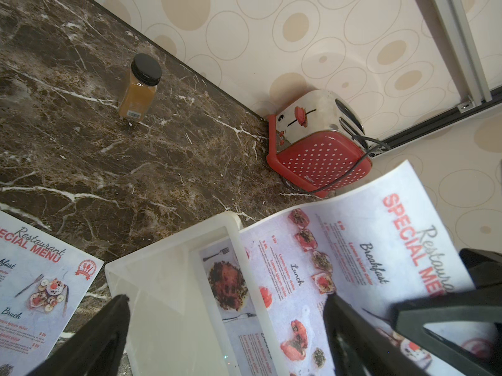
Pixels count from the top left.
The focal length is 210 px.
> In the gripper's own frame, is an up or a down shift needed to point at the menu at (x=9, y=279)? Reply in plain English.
For pointing at the menu at (x=9, y=279), the required vertical shift in the gripper's frame is down.
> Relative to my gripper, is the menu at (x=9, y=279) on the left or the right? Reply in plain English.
To bring the tool in line with the menu at (x=9, y=279), nudge it left.
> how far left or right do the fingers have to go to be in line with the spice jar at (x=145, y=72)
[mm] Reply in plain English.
Laterally, the spice jar at (x=145, y=72) lies away from the gripper tips by 116 millimeters left.
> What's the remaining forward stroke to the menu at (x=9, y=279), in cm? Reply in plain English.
The menu at (x=9, y=279) lies ahead of the gripper tips, along the gripper axis, by 10.2 centimeters.
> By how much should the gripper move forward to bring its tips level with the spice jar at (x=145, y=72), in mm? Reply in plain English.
The axial distance from the jaws to the spice jar at (x=145, y=72) is 281 millimeters.
